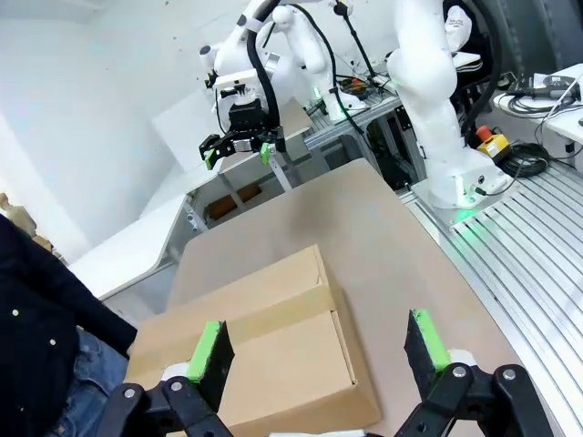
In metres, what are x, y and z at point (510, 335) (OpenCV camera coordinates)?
(0.367, 0.188, 0.449)

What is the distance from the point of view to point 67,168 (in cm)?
167.4

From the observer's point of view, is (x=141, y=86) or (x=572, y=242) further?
(x=141, y=86)

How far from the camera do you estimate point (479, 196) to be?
2.318ft

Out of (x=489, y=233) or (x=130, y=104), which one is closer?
(x=489, y=233)

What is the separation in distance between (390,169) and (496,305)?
165.5 cm

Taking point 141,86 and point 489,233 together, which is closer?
point 489,233

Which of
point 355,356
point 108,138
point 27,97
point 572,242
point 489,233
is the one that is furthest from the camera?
point 108,138

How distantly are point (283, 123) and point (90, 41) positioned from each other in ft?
6.707

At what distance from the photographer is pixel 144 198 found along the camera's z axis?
7.815ft

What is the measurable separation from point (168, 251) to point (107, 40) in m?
2.442

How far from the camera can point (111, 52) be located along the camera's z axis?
2.431 m

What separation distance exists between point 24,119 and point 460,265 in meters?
2.137

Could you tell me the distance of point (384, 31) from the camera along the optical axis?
8.272ft

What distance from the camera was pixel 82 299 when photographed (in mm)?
554

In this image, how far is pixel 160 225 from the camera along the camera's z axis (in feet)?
4.193

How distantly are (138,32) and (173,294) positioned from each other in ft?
8.951

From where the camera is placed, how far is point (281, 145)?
533 mm

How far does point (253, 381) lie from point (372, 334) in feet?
0.612

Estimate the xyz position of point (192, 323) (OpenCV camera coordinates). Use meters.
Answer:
(-0.149, 0.151, 0.468)

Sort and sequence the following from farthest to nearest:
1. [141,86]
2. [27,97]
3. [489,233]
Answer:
[141,86], [27,97], [489,233]

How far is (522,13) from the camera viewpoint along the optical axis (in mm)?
2013

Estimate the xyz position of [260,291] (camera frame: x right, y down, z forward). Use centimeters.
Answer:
(-4.5, 9.7, 46.1)
